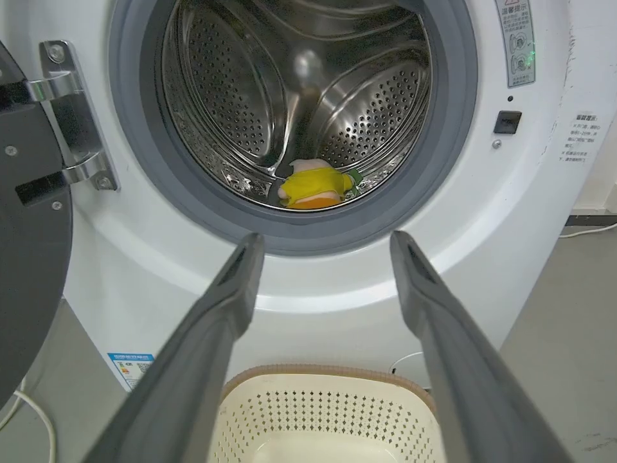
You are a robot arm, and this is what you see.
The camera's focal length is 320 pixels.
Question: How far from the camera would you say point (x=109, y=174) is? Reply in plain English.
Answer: Looking through the camera, point (x=109, y=174) is about 13.3 in away.

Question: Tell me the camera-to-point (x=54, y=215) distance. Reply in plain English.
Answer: Point (x=54, y=215) is at a depth of 11.6 in.

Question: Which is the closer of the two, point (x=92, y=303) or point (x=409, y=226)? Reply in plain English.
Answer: Depth-wise, of point (x=92, y=303) and point (x=409, y=226), the nearer is point (x=409, y=226).

